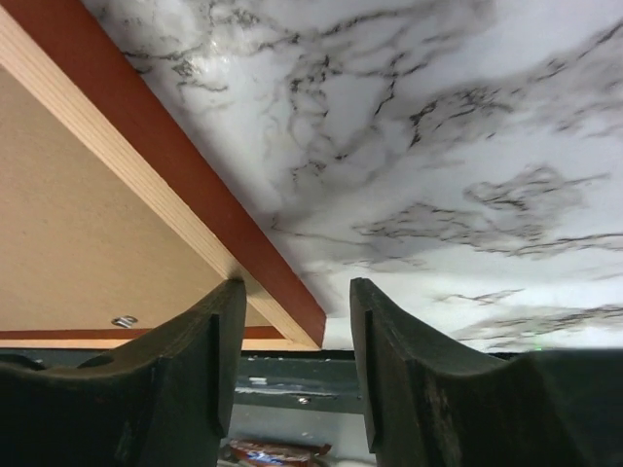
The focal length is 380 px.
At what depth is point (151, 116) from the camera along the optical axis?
0.349 feet

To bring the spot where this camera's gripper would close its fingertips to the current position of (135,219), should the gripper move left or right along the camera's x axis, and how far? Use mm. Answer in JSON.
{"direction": "left", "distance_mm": 61}

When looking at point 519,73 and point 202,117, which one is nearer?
point 519,73

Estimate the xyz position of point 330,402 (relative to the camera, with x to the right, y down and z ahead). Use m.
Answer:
(0.014, 0.146, 0.333)

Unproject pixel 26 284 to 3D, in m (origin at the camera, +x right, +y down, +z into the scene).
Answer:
(-0.167, 0.029, 0.220)

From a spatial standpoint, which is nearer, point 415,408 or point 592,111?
point 415,408

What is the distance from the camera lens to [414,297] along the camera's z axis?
173 millimetres

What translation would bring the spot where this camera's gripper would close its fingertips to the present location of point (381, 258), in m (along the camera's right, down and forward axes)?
(0.033, -0.010, 0.005)

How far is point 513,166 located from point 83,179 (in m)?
0.138

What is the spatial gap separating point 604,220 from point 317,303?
123 millimetres

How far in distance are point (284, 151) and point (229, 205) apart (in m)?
0.031

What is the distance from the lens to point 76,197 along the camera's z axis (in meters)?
0.139

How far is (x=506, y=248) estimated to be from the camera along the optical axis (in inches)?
5.34

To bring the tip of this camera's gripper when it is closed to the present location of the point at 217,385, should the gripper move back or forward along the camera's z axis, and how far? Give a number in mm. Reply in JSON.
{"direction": "back", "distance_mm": 46}

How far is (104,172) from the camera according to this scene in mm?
126

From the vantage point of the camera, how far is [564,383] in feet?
0.104

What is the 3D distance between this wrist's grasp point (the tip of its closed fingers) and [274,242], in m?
0.021

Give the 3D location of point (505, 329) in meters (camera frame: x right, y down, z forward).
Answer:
(0.092, 0.045, 0.183)

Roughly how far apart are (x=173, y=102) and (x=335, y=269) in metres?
0.092

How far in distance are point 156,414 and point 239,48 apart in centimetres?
8.2

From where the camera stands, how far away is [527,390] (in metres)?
0.034

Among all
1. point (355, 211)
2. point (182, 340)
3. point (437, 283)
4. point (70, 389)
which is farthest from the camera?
point (437, 283)

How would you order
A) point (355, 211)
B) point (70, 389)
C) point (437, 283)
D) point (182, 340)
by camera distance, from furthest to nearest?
point (437, 283) → point (355, 211) → point (182, 340) → point (70, 389)

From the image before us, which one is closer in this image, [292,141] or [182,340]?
[182,340]

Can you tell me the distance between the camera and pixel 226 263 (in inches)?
5.45

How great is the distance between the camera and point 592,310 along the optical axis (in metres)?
0.158
